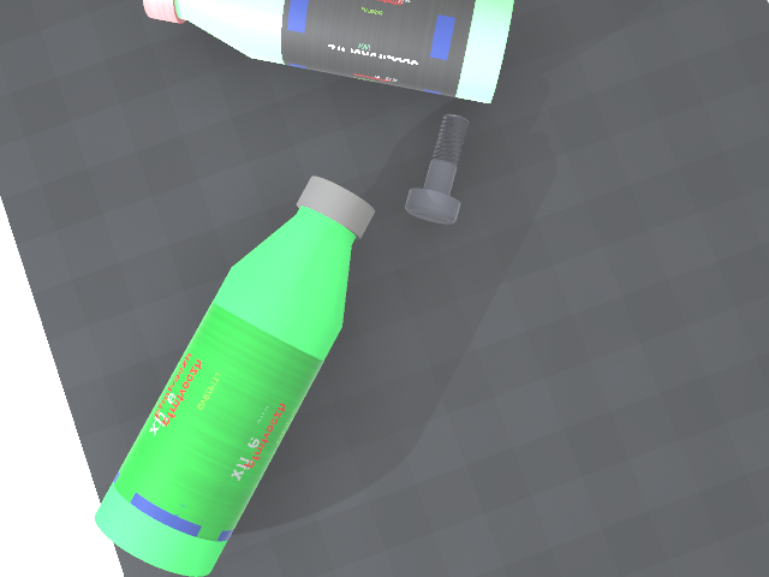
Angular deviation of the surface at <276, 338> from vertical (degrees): 73
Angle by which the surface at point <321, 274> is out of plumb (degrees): 53
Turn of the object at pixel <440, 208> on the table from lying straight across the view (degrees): 75
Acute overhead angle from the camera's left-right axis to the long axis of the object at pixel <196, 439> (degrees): 62
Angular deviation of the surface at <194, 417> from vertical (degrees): 77
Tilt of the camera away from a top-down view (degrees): 6
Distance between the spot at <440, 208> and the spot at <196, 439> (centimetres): 13.5
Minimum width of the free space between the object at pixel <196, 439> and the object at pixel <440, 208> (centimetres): 1.5
